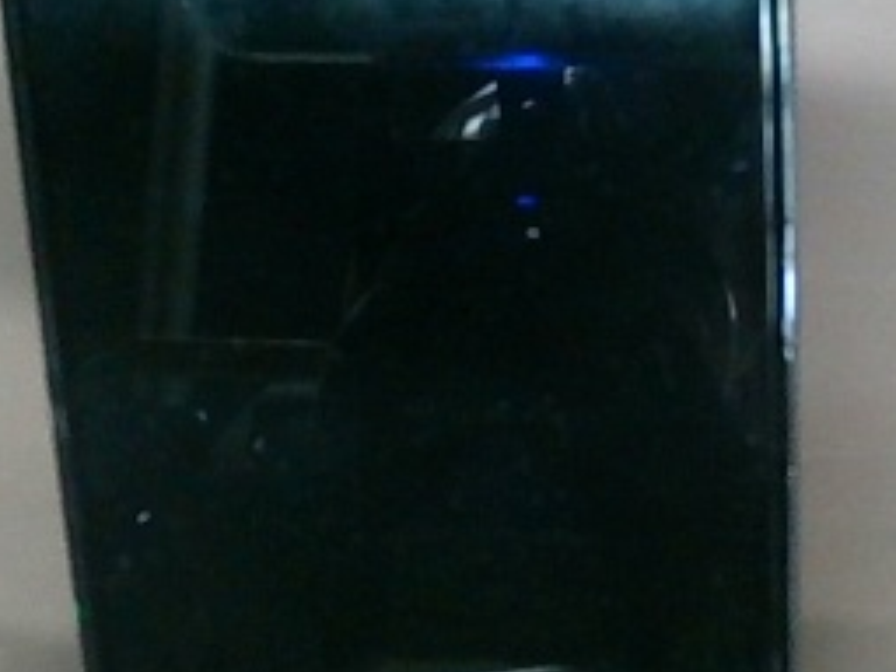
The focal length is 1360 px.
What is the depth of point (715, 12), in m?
0.109
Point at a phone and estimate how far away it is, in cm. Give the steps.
Location: (404, 78)
Endpoints: (59, 441), (790, 429)
Size in the image = √((790 - 59)² + (441 - 429)²) = 731 px
Real size ≈ 6.5 cm
Distance from the camera = focal length · real size / size in the image = 1360 · 6.5 / 731 = 12.1 cm
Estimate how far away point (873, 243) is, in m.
0.163
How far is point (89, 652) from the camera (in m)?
0.126
